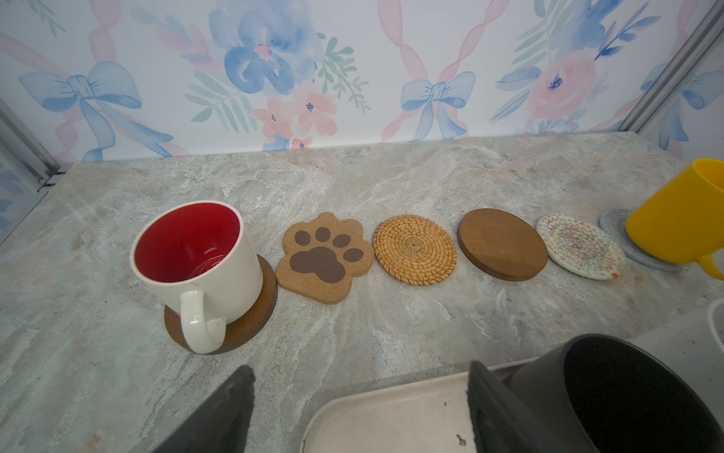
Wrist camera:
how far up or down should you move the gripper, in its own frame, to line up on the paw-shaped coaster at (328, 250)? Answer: Down 7.2 centimetres
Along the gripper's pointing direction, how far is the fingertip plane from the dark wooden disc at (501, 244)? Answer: About 22.2 centimetres
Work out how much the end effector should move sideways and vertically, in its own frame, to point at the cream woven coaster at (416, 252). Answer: Right 7.9 centimetres; down 7.7 centimetres
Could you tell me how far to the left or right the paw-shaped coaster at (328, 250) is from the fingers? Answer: Left 3.1 centimetres
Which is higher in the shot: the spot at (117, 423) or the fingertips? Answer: The fingertips
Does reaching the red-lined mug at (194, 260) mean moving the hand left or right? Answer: Left
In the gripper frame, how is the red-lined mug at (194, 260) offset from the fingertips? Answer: Left 15.9 centimetres; down 4.9 centimetres; forward 15.6 centimetres
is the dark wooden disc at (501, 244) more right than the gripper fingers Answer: Yes
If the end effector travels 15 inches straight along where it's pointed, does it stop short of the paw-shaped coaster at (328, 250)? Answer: No
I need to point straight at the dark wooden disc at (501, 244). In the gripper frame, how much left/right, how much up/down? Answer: Right 19.1 centimetres; down 7.1 centimetres
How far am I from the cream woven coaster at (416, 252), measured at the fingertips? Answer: About 24.0 centimetres
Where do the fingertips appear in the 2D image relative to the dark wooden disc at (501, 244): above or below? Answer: Below
